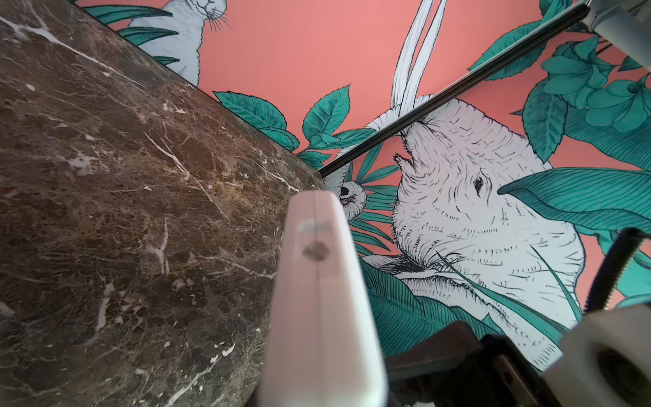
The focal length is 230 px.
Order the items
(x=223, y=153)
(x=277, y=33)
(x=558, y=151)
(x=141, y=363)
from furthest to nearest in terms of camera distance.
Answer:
(x=558, y=151)
(x=277, y=33)
(x=223, y=153)
(x=141, y=363)

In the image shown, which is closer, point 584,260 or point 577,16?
point 584,260

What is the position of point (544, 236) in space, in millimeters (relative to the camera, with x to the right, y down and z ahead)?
(621, 104, 628)

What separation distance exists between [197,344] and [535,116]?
97.1 centimetres

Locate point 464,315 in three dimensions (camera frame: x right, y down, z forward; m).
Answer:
(0.434, 0.332, 0.679)

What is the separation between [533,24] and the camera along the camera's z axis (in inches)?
27.49

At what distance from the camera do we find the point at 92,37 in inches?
12.64

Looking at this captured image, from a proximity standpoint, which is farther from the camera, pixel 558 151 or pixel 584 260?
pixel 558 151

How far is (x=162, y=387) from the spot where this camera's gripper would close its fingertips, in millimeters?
53

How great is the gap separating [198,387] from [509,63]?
1067mm

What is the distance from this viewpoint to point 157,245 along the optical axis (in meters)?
0.276

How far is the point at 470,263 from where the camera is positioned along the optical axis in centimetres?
69.7

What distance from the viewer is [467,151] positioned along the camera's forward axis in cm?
76.6

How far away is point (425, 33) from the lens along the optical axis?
0.615 metres

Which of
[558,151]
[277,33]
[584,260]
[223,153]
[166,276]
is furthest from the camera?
[558,151]

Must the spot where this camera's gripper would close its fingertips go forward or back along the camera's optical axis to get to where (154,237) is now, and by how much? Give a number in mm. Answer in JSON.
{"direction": "forward", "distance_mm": 181}

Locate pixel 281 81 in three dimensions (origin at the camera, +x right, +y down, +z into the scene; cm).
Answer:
(-9.4, -27.6, 58.7)

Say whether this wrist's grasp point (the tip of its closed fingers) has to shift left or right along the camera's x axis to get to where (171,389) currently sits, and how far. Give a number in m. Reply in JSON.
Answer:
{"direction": "left", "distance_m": 0.041}

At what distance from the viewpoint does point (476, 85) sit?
79.6 centimetres

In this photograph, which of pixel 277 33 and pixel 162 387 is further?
pixel 277 33

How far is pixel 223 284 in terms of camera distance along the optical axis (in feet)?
1.083

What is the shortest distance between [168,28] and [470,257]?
3.001ft

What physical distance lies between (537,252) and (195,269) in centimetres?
83.4

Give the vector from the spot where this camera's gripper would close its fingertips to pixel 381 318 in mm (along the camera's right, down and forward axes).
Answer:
(217, 343, 692)

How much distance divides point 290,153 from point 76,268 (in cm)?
60.4

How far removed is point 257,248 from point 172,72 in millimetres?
354

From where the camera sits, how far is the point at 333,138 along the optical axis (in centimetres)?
85.3
